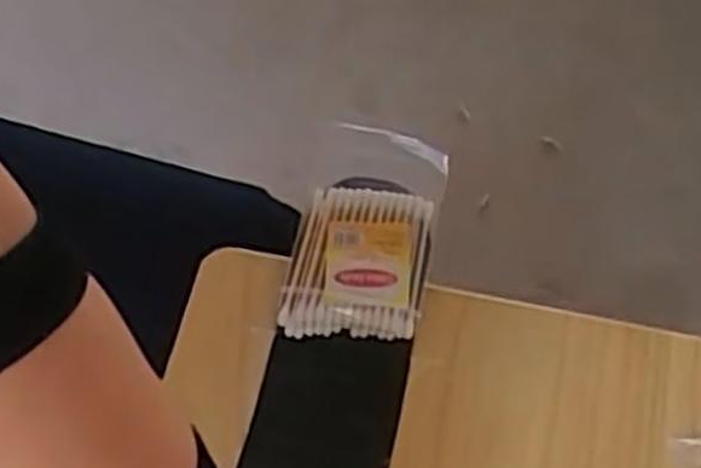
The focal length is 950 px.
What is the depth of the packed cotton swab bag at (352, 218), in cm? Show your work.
Endpoints: (385, 128), (343, 334)
Actual span ≈ 10.1 cm
Span in pixels = sqrt((385 - 343)^2 + (334 - 128)^2) = 210 px
Depth = focal length * actual span / span in pixels = 950 * 10.1 / 210 = 45.7 cm
